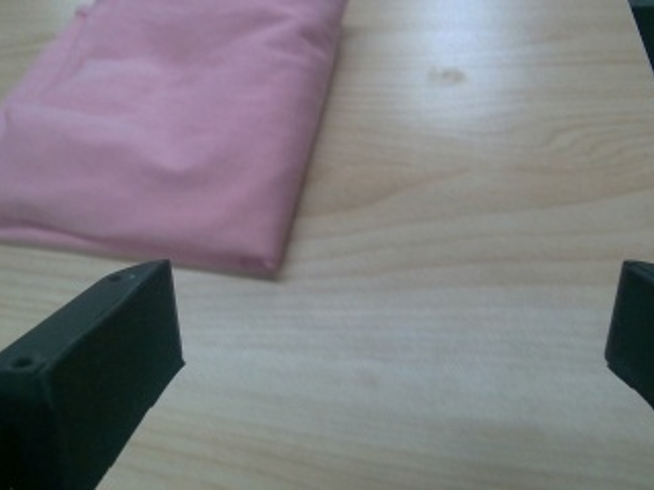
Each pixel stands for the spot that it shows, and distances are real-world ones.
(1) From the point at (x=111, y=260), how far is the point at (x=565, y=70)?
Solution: ~22.4 cm
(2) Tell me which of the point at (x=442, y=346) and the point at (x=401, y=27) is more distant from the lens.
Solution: the point at (x=401, y=27)
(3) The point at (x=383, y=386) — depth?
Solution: ~14.4 cm
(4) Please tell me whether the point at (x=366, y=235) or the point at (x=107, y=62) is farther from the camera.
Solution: the point at (x=107, y=62)
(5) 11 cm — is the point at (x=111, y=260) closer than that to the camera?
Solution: no
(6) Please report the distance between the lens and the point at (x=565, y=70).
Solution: ~20.9 cm
